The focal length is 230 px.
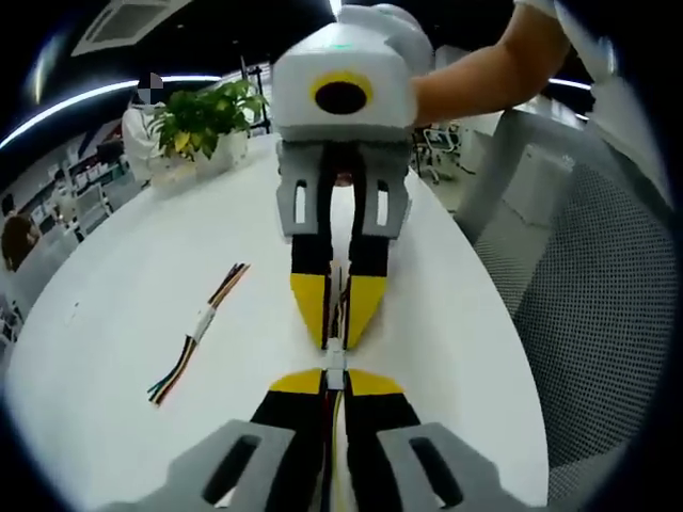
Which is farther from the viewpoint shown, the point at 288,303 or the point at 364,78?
the point at 288,303

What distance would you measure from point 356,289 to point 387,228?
0.128 feet

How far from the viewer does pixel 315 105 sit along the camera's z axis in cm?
8.4

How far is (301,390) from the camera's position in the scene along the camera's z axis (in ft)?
0.27

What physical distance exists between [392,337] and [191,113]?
696 millimetres

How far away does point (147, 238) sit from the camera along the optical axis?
318 mm

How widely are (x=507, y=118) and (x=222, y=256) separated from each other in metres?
0.39

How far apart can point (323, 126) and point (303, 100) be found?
0.02 m

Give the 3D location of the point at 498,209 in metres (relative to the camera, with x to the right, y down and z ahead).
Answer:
(0.202, -0.069, 0.229)

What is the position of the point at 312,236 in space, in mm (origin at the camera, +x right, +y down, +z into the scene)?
(-16, -16, 127)

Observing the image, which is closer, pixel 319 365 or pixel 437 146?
pixel 319 365

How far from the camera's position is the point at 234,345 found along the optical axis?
15.0 cm

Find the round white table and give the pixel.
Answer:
(128, 277)

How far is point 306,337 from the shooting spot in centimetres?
15.4

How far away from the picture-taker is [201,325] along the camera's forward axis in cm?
16.1

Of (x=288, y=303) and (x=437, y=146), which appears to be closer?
(x=288, y=303)

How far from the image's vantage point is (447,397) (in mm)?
108

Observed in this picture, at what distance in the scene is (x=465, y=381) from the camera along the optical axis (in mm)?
114
